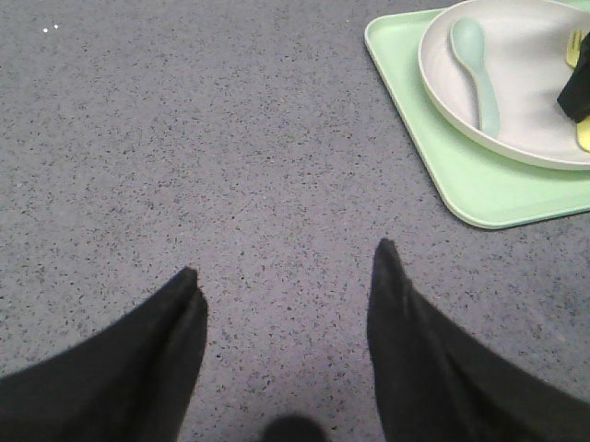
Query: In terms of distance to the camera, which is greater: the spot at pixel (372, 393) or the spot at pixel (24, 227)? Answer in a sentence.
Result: The farther one is the spot at pixel (24, 227).
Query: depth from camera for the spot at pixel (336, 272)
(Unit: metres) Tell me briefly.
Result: Roughly 0.328 m from the viewpoint.
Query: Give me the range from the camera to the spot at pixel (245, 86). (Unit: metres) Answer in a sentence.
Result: It's 0.439 m away.
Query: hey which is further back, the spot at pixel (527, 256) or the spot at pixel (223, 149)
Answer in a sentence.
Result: I think the spot at pixel (223, 149).
